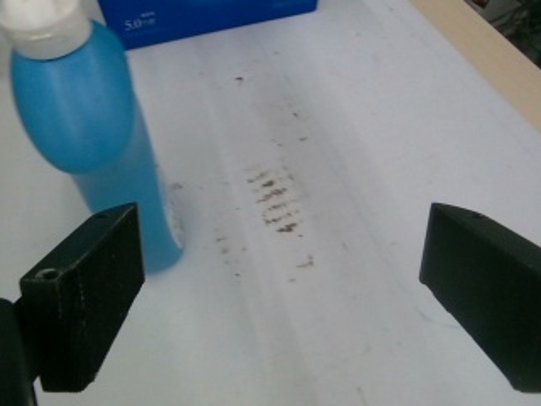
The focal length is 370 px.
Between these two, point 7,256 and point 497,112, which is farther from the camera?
point 497,112

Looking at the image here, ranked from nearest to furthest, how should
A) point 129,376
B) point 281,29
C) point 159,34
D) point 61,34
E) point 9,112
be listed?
1. point 61,34
2. point 129,376
3. point 9,112
4. point 159,34
5. point 281,29

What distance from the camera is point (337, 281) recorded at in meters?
0.282

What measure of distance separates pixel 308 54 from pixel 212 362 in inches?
12.94

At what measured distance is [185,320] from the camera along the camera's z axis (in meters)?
0.262

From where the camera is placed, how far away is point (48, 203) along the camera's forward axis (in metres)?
0.305

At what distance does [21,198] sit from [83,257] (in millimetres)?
299

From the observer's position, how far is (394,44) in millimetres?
425

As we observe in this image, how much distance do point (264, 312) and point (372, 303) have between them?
0.262ft

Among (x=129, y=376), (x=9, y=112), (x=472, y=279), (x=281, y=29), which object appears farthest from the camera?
(x=281, y=29)

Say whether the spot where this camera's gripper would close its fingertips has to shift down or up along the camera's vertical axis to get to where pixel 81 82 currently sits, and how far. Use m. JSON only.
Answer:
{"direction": "up", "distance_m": 0.056}

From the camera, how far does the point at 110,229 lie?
0.264 ft

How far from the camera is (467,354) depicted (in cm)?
26.0

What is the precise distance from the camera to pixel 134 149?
0.169 m

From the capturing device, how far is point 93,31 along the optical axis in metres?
0.151

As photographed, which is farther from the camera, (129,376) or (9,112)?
(9,112)

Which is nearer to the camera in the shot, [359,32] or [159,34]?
[159,34]

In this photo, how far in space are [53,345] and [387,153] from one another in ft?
1.068

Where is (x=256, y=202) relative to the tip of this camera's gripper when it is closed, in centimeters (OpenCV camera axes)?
(-1.4, -0.7, 20.1)

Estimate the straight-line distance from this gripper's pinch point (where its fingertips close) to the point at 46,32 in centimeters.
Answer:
11.4

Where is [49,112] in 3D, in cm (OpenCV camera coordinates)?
(-8.9, -3.7, 14.3)

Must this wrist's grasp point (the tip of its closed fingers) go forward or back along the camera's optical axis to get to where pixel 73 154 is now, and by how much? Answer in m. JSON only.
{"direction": "forward", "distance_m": 0.037}

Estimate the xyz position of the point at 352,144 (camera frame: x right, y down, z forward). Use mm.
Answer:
(76, -55, 349)

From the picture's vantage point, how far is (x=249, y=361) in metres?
0.251

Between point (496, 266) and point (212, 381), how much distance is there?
0.702 ft

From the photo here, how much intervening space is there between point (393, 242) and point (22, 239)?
0.301 m

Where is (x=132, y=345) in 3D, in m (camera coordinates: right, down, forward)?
(-0.097, 0.100, 0.252)
